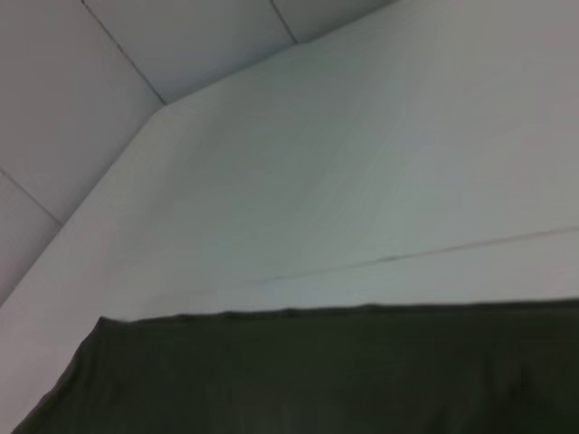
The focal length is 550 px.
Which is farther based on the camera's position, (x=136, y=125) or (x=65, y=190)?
(x=136, y=125)

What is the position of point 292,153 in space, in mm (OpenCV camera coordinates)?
(-3, -84, 695)

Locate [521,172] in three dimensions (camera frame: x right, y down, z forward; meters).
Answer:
(0.178, -0.037, 0.435)

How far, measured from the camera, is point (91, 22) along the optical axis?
3.688 feet

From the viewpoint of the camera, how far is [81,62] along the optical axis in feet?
3.619

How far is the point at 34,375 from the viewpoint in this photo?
2.153 feet

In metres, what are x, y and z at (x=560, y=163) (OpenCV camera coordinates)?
(0.201, -0.043, 0.420)

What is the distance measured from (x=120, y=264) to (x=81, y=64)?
1.797ft

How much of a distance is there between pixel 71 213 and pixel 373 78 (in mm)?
646

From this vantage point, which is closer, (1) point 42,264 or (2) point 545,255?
(2) point 545,255

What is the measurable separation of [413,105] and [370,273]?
0.808ft

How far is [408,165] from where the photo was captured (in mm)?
530

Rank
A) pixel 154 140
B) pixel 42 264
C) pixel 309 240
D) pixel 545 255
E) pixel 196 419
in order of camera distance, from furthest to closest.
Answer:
pixel 154 140 > pixel 42 264 > pixel 309 240 > pixel 196 419 > pixel 545 255

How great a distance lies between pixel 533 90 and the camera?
1.658 feet

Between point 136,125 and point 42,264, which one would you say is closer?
point 42,264

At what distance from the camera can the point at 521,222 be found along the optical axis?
0.397 m

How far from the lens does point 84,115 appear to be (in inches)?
43.24

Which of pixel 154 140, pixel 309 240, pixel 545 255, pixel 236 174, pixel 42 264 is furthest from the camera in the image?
pixel 154 140

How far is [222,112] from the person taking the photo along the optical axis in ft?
3.198

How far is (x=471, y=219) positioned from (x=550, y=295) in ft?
0.330

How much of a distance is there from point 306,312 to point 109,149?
81.8 cm

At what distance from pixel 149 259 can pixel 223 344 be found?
257mm

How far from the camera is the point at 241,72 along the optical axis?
108.9 centimetres
